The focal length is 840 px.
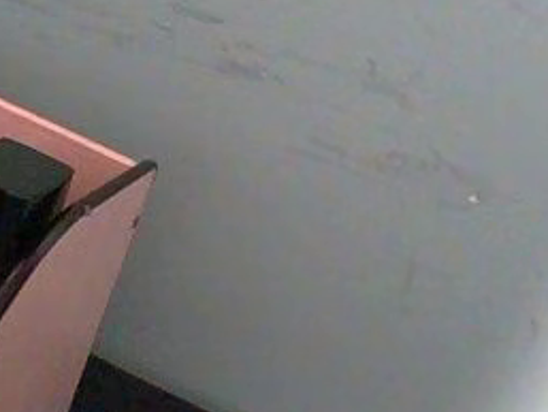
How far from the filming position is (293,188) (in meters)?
0.407

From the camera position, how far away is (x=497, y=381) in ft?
1.354

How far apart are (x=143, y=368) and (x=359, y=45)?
20.1 cm

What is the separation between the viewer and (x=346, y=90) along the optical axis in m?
0.391

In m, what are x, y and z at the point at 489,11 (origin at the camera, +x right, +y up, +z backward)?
(0.089, 0.080, -0.373)

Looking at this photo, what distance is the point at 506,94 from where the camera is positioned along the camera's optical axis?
0.380 m

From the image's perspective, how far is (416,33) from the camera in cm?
38.0

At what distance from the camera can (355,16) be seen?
0.383 meters

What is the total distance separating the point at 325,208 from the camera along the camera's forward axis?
0.407 metres

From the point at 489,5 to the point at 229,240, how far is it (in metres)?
0.158

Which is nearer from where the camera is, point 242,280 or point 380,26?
point 380,26

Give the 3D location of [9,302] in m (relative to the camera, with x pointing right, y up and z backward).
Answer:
(-0.074, -0.027, -0.227)

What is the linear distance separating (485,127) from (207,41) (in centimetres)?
13.0

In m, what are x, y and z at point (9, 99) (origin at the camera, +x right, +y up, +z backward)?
(-0.135, 0.054, -0.423)

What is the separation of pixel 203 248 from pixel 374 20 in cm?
13.5

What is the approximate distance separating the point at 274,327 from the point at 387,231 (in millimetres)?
76

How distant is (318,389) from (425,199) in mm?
112

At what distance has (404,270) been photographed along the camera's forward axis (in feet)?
1.337

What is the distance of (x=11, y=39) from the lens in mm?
415
